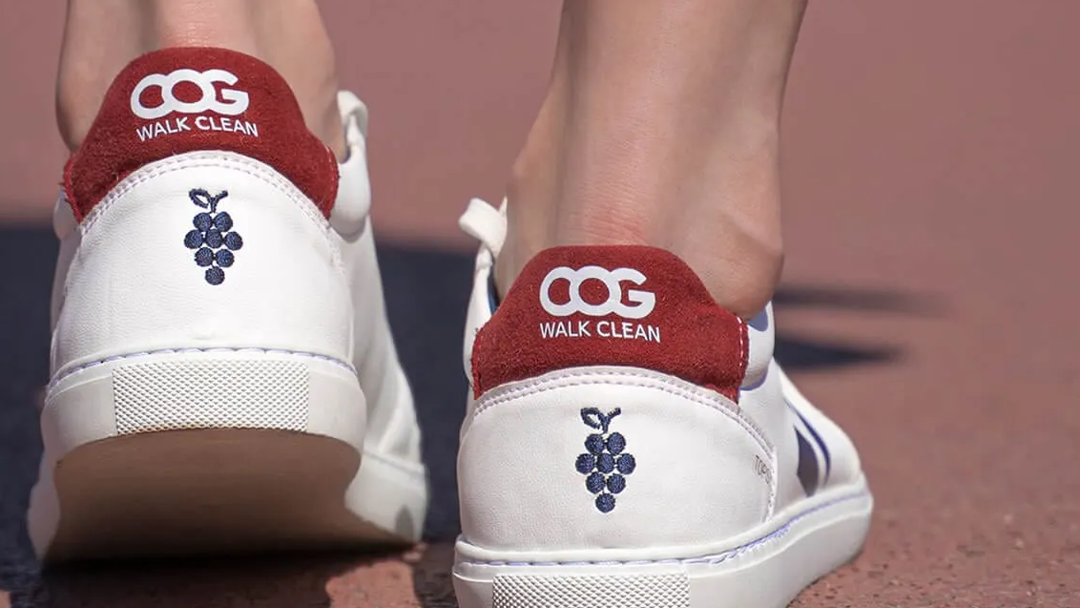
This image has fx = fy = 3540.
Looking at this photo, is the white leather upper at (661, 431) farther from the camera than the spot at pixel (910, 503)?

Nope

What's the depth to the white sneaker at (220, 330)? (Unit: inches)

32.9 inches

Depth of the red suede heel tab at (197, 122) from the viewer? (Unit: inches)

33.7 inches

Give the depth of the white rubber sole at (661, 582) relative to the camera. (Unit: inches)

33.2 inches

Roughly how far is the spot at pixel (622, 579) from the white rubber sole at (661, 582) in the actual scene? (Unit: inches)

0.4 inches

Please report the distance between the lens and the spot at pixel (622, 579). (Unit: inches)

33.1 inches

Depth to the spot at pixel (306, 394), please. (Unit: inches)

33.1 inches

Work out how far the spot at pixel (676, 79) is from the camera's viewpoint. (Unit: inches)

34.3 inches

